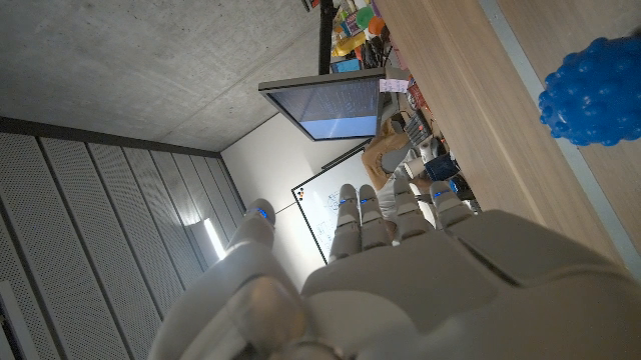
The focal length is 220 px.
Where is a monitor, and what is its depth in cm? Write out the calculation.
Pixel: (331, 104)
Edges: (282, 113), (383, 101)
Apparent size = √((383 - 282)² + (113 - 101)²) = 102 px
Actual size ≈ 36.6 cm
Depth = focal length × actual size / apparent size = 220 × 36.6 / 102 = 78.9 cm
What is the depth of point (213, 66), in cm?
141.0
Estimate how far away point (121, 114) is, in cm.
138.8
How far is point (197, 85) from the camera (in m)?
1.491
